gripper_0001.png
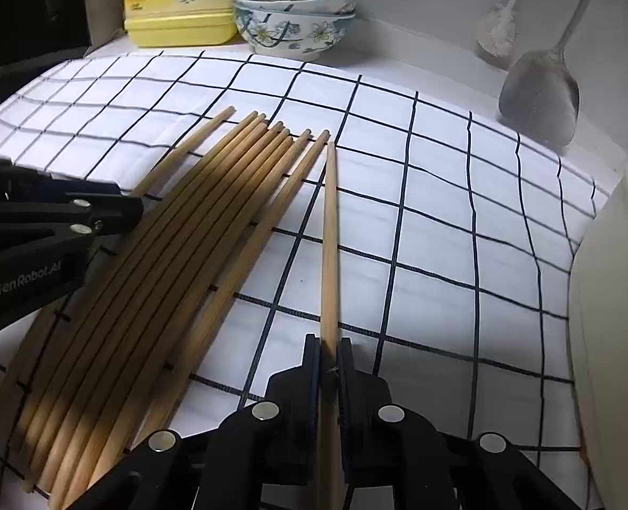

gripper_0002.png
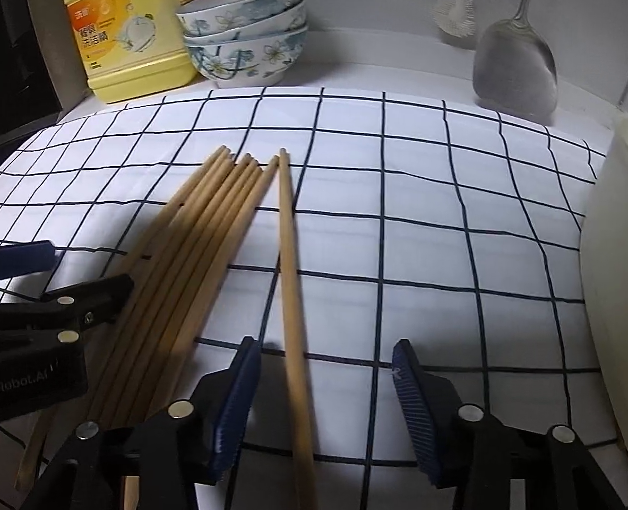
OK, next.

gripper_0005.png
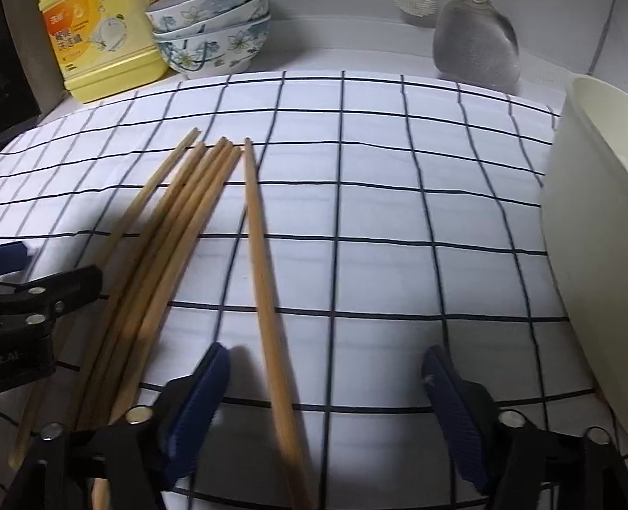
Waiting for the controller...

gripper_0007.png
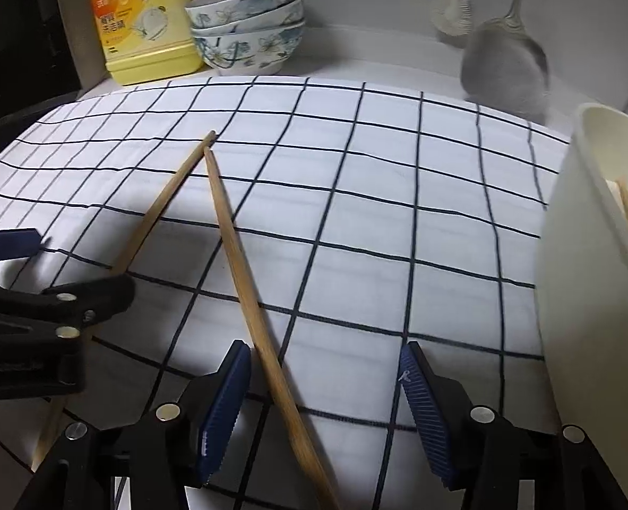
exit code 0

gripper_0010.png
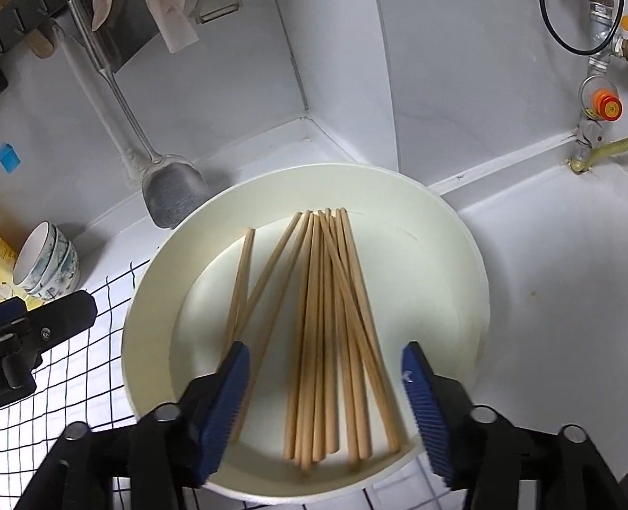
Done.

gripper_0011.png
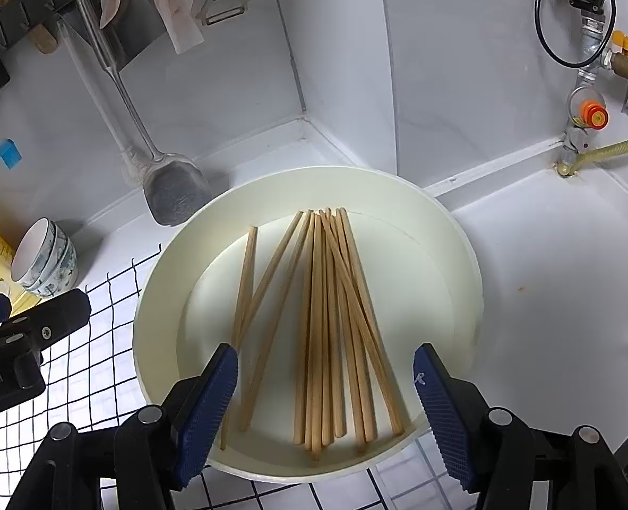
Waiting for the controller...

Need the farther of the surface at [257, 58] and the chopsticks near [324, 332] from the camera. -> The surface at [257, 58] is more distant.
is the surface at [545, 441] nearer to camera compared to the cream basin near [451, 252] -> Yes
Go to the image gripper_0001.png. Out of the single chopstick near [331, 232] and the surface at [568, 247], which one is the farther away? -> The surface at [568, 247] is the farther one.
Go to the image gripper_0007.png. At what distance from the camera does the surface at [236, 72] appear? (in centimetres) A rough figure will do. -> Roughly 28 cm.
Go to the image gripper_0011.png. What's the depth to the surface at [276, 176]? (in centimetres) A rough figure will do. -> About 34 cm from the camera.
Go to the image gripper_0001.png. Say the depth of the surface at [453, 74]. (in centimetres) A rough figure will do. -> I'd estimate 32 cm.
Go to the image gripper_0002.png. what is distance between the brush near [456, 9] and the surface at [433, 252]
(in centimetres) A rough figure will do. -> It comes to 29 cm.
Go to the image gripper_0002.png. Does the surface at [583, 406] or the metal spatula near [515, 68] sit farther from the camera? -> The metal spatula near [515, 68] is more distant.
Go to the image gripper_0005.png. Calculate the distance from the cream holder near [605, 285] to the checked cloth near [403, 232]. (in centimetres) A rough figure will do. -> About 10 cm.
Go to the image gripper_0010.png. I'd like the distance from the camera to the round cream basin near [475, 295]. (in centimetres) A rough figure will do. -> Somewhere near 20 cm.
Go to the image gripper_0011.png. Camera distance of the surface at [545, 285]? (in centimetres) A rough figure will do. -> 28 cm from the camera.
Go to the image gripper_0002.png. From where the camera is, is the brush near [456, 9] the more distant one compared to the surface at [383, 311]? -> Yes
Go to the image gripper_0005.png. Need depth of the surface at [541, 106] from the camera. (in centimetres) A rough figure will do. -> It's about 22 cm away.
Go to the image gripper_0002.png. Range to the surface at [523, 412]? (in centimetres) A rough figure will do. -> It's roughly 10 cm from the lens.
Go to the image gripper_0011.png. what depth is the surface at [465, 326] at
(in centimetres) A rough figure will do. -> Depth: 22 cm.
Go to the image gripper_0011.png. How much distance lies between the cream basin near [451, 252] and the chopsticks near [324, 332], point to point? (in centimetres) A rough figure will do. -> I get 13 cm.
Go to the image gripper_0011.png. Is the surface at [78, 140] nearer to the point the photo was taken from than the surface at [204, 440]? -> No
